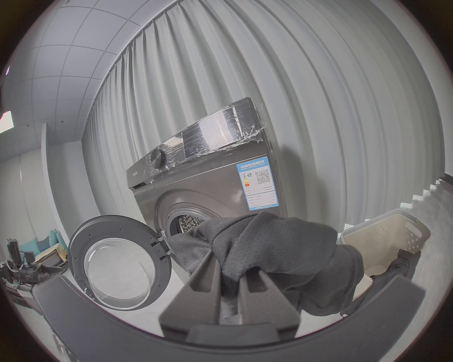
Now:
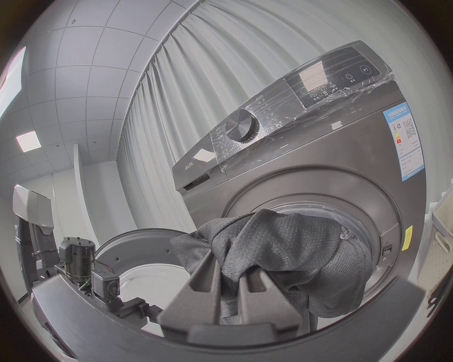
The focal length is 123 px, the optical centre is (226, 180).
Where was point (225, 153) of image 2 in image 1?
[152, 173]
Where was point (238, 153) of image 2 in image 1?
[157, 174]
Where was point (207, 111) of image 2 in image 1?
[167, 111]
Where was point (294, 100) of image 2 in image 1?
[182, 151]
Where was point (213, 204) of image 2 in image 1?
[149, 201]
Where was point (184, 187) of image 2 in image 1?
[133, 187]
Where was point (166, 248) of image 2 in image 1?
[119, 228]
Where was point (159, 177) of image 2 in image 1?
[122, 165]
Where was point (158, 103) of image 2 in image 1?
[127, 92]
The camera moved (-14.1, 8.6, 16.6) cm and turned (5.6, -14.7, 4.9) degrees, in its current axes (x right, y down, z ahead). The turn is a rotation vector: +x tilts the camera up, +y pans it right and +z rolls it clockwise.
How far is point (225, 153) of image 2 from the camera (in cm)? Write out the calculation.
In image 1: (152, 173)
Lens distortion: too large to triangulate
Estimated depth ≈ 24.5 cm
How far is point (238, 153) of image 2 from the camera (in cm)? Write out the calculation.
In image 1: (157, 174)
Lens distortion: too large to triangulate
Estimated depth ≈ 23.2 cm
